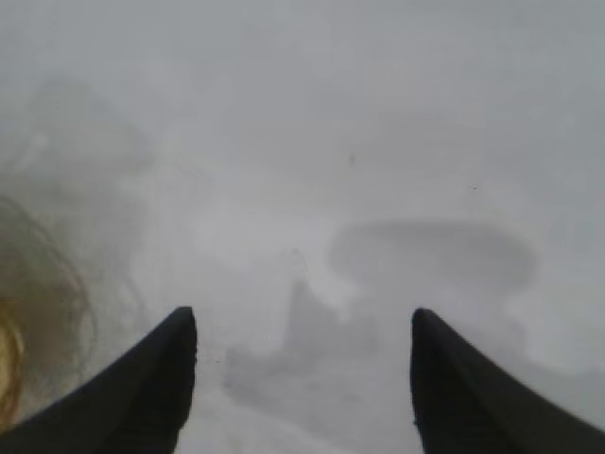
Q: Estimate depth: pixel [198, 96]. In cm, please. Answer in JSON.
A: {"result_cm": 25.0}
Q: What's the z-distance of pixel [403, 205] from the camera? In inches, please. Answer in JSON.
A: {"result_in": 8.3}
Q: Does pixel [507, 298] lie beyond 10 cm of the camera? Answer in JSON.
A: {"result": true}
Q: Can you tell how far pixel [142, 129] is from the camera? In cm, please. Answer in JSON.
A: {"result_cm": 25.5}
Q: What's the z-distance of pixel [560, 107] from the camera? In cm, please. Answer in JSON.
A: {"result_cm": 20.2}
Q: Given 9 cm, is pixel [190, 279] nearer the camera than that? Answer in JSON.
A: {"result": false}
